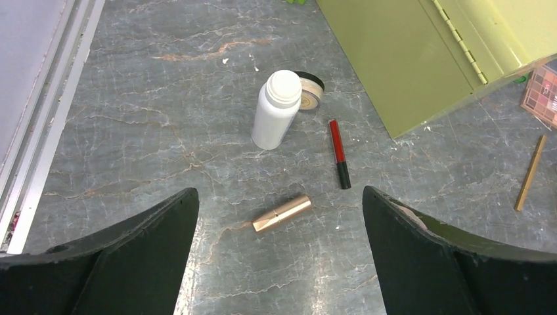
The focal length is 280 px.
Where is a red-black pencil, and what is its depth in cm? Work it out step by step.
Pixel: (335, 134)
Endpoints: (333, 119), (346, 188)
Span in the image = √((346 - 333)² + (188 - 119)²) = 70 px
Real span ≈ 10.1 cm
Distance from the camera = focal length · real span / span in the image = 280 · 10.1 / 70 = 40.4 cm
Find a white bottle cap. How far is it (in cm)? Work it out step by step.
Pixel: (283, 88)
Endpoints: (284, 70), (284, 107)
Span in the image = 107 - 70 = 37 px
Real span ≈ 3.4 cm
Distance from the camera = focal length · real span / span in the image = 280 · 3.4 / 37 = 25.7 cm
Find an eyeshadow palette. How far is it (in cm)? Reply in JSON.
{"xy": [540, 98], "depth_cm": 49.8}
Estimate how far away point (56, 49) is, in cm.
40.4
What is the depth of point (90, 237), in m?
0.083
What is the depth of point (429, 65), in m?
0.317
